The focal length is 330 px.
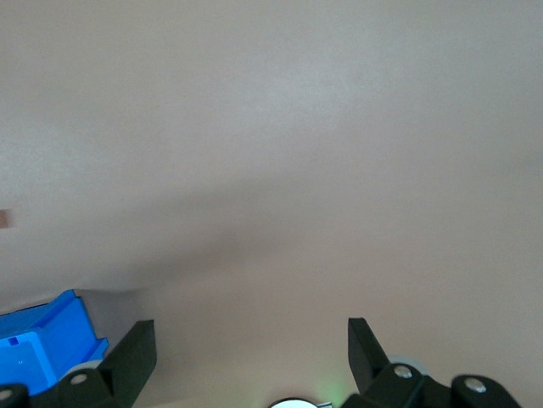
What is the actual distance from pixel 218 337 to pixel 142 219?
10.97 inches

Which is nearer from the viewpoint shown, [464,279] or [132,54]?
[132,54]

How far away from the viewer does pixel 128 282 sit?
2.071ft

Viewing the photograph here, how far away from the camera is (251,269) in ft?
2.083

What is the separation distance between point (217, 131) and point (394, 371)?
525 mm

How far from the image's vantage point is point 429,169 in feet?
1.985

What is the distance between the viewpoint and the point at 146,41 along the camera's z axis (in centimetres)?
54.1

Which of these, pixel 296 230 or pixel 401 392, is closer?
pixel 401 392

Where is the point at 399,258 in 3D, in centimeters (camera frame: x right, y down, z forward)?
(24.6, 10.5, 64.1)

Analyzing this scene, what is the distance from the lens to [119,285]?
0.632 metres

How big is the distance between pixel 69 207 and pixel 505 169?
81.0 cm

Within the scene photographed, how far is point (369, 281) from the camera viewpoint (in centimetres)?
64.9

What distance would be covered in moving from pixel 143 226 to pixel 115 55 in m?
0.297

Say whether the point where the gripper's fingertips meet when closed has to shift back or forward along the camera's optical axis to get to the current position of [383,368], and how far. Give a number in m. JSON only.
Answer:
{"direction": "back", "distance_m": 0.052}

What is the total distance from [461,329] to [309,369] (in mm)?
328

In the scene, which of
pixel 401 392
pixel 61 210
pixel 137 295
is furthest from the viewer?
pixel 137 295

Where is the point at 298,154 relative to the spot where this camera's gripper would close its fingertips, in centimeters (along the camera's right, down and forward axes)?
(5.5, -15.1, 42.7)

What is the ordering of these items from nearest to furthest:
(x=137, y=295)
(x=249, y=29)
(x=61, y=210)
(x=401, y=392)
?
(x=401, y=392), (x=249, y=29), (x=61, y=210), (x=137, y=295)

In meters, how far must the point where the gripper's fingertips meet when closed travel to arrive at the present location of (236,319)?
0.524

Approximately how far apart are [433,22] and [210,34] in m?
0.376

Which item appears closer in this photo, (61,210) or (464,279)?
(61,210)

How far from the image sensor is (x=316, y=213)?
24.23 inches

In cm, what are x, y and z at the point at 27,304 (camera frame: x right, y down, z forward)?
(-47.8, 19.3, 63.2)

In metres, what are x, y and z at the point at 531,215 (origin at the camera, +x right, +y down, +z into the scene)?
(0.501, 0.020, 0.631)

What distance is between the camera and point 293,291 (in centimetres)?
64.7

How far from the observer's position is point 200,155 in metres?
0.585

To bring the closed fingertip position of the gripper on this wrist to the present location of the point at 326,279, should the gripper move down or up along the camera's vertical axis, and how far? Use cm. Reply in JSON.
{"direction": "down", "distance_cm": 8.5}
